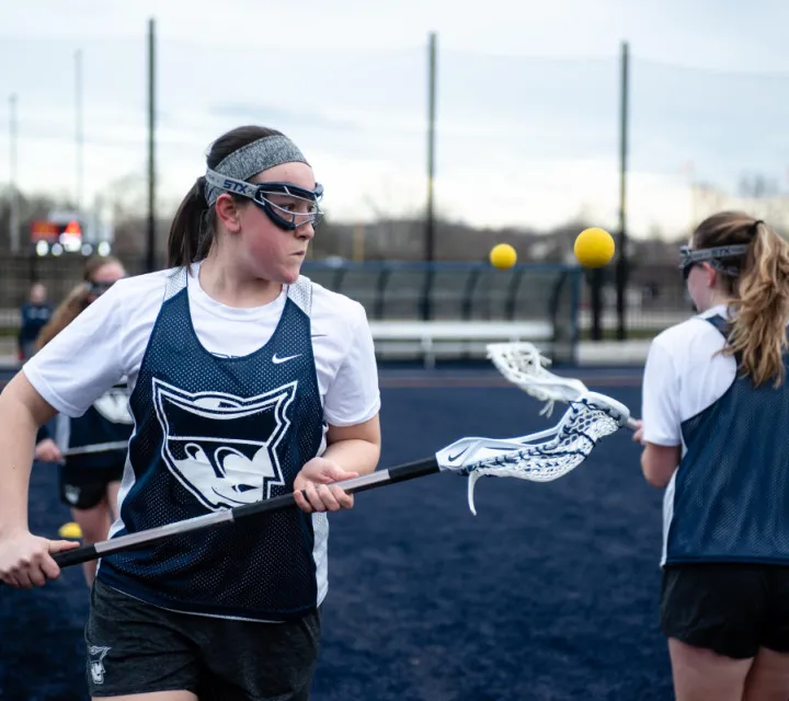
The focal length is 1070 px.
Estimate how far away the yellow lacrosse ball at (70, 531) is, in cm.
780.1
